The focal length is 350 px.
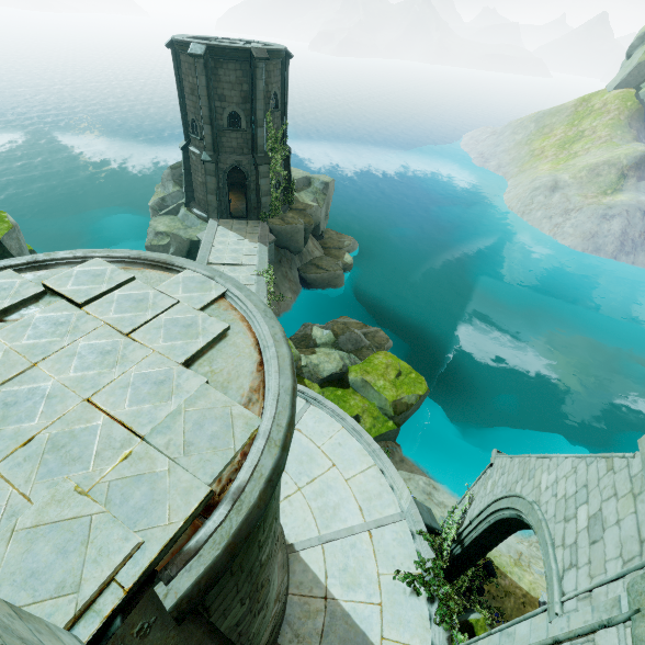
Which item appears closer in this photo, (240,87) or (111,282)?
(111,282)

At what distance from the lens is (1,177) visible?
61.7m

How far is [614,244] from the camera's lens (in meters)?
37.6

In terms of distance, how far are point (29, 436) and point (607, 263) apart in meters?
47.8

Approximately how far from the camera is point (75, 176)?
6404 cm

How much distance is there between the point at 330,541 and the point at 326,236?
27289 millimetres

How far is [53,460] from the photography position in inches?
125

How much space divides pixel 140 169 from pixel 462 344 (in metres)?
69.3

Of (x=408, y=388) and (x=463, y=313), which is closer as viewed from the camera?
(x=408, y=388)

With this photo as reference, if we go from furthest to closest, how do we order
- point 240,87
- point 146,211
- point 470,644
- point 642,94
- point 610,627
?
point 642,94, point 146,211, point 240,87, point 470,644, point 610,627

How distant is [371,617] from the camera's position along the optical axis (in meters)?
8.84

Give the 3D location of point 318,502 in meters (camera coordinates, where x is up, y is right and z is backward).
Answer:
(-5.62, -0.13, -10.85)

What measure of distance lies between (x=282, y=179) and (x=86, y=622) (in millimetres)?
27403

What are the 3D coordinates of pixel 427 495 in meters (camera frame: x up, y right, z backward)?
(-7.70, 4.65, -15.63)

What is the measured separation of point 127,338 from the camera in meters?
4.45

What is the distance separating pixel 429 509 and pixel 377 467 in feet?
8.44

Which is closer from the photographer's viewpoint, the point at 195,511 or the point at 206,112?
the point at 195,511

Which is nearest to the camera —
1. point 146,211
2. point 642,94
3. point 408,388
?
point 408,388

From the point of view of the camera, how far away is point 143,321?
15.5 feet

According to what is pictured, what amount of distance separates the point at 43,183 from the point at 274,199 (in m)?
59.7

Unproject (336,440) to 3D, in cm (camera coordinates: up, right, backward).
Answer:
(-424, 48, -1257)

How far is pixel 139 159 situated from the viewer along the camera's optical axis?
7327cm

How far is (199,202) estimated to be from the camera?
84.8ft
